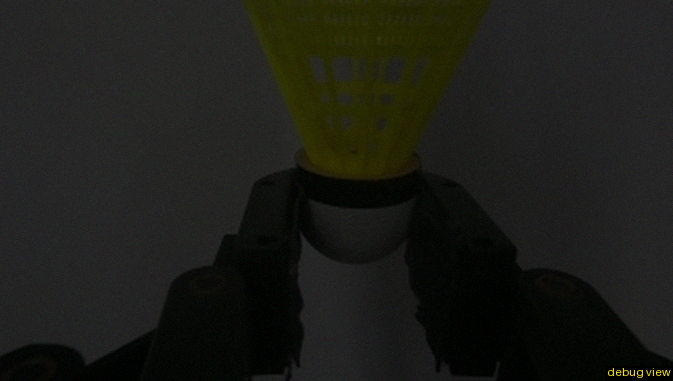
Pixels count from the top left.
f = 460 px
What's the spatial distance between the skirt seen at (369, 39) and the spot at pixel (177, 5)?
Approximately 14.7 cm.
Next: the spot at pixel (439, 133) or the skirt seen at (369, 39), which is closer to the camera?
The skirt seen at (369, 39).
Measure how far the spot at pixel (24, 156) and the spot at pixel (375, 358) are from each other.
Approximately 16.0 cm.
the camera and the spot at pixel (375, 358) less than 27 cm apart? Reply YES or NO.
YES.
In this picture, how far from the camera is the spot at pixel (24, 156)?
Approximately 17.5 cm.
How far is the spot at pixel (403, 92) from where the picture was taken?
Approximately 7.5 cm.
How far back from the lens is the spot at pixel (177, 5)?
Approximately 18.6 cm.
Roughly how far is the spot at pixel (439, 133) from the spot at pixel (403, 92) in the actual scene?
Approximately 11.9 cm.
